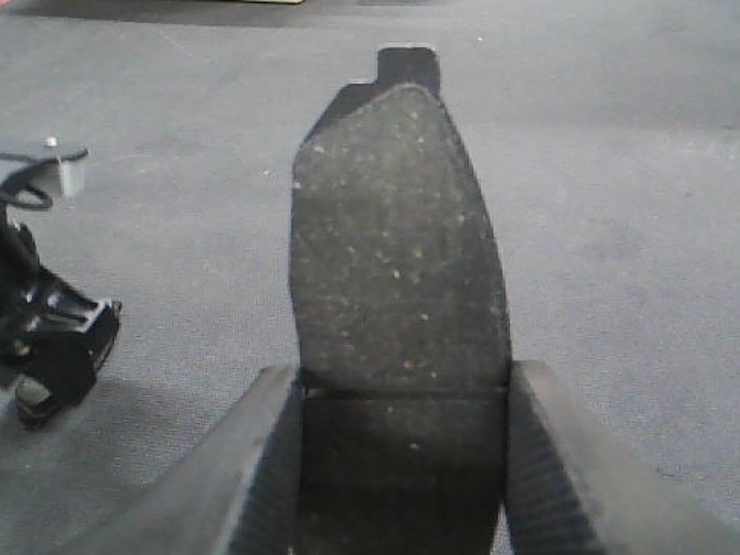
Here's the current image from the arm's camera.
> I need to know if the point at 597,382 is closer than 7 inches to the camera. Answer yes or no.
no
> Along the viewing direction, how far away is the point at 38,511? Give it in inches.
Roughly 16.5 inches from the viewpoint.
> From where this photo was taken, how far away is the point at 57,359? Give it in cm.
The point at 57,359 sits about 44.2 centimetres away.
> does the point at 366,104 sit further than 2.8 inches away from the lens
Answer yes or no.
yes
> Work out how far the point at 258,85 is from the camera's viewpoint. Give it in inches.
Approximately 35.2 inches.
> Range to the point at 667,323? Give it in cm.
It's 50.1 centimetres away.
